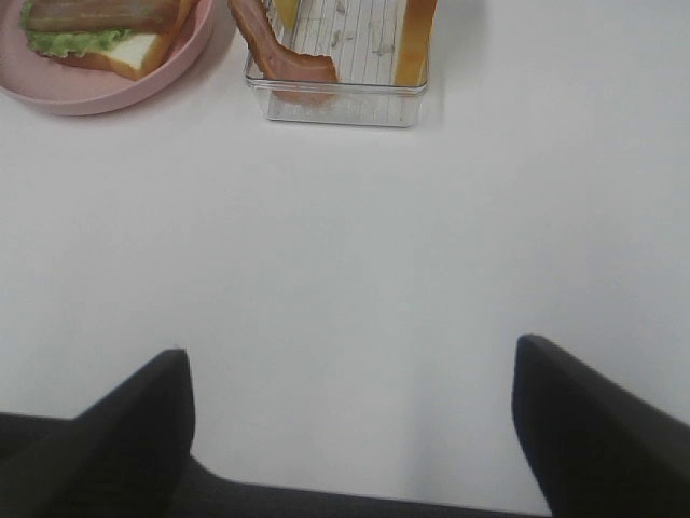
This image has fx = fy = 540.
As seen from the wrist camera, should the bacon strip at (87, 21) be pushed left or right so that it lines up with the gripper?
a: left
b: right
b
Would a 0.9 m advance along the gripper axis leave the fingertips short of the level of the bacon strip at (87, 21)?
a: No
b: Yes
a
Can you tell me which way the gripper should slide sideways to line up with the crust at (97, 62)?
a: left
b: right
a
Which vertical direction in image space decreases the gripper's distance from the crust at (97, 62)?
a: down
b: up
b
